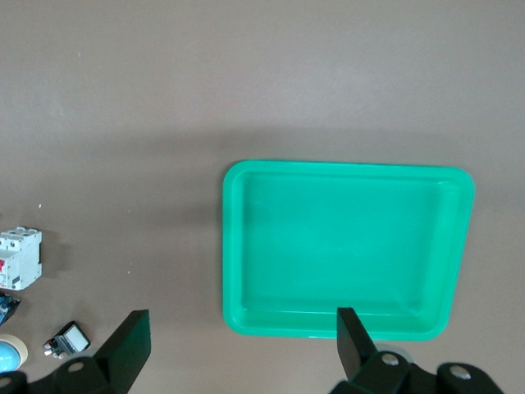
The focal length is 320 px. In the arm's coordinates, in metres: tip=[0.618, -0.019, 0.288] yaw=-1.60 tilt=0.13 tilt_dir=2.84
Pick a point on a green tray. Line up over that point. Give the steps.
Green tray: at (323, 237)
Spot straight below the gripper: (261, 191)
Gap right in the image ≈ 0.089 m
Gap up in the image ≈ -0.069 m
Image right, in the arm's axes = (cos(yaw), sin(yaw)) = (cos(-1.60), sin(-1.60)) = (-0.029, -1.000)
Image up, in the arm's axes = (-sin(yaw), cos(yaw)) = (1.000, -0.029)
Move = gap right × image right + gap up × image up = 0.089 × (-0.029, -1.000) + (-0.069) × (1.000, -0.029) = (-0.072, -0.087) m
Target = tip + move = (0.618, -0.019) + (-0.072, -0.087) = (0.546, -0.106) m
Length of the move = √((-0.072)² + (-0.087)²) = 0.113 m
Already lined up (within 0.02 m)? 0.113 ≥ 0.02, so no
